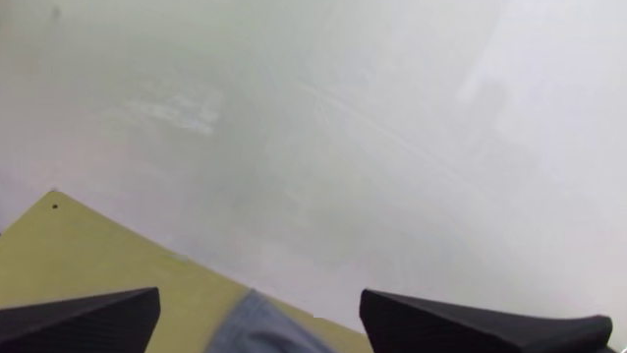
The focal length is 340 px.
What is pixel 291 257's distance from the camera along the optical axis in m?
0.504

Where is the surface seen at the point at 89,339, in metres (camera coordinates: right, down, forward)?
(-0.048, 0.035, 0.055)

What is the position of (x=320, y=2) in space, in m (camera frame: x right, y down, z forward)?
(0.015, -0.198, 0.351)

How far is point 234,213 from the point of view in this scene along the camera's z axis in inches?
18.78

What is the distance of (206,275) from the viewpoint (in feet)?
1.179

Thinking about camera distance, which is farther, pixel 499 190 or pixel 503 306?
pixel 503 306

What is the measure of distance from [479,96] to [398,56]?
116 mm

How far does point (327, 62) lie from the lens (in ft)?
1.253

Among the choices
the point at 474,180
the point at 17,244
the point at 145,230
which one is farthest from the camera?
the point at 145,230

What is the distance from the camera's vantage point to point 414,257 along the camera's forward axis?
1.624ft

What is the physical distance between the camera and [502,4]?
0.333m

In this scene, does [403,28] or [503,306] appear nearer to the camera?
[403,28]

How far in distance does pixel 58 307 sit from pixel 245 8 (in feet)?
1.235

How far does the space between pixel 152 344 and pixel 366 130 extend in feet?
1.106

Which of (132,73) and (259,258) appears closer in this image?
(132,73)

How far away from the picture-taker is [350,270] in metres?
0.510

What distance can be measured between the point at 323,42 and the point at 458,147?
0.702 feet

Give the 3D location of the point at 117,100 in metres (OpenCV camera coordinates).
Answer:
(-0.265, -0.112, 0.406)

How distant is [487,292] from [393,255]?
8.34 inches

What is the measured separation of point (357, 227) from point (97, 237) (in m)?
0.341

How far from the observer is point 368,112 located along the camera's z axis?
406 mm

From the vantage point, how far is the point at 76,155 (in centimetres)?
44.4

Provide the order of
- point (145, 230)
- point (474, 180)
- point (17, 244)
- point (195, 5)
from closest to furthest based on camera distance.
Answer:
1. point (17, 244)
2. point (195, 5)
3. point (474, 180)
4. point (145, 230)
